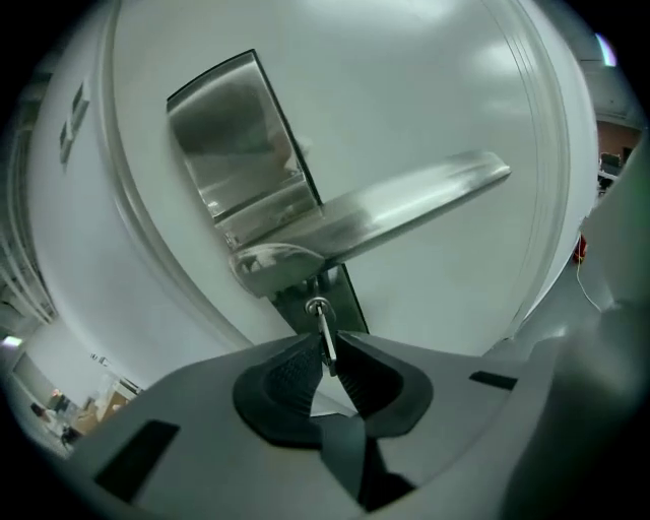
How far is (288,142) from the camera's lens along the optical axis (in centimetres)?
7.6

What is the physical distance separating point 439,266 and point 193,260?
238 mm

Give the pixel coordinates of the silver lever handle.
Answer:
[406, 209]

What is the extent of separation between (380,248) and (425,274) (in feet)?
0.230

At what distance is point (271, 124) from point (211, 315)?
0.793 feet

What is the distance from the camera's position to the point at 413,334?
0.196 m

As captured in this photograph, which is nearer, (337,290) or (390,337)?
(337,290)

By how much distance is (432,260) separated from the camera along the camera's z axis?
0.143 m

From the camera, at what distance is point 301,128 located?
0.264 feet

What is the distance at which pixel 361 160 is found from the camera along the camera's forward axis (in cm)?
9.5

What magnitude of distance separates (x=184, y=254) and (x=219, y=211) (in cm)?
5.7

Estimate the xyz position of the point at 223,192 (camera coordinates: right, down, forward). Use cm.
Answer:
(-6.1, -3.9, 7.9)

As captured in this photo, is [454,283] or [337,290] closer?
[337,290]

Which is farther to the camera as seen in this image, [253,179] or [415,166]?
[415,166]

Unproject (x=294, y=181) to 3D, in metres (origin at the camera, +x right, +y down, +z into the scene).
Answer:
(-0.019, -0.045, 0.085)

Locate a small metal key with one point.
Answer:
[327, 336]

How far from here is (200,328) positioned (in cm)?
22.6

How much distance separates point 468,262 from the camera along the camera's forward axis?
0.514 ft

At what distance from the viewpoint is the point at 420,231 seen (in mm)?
126
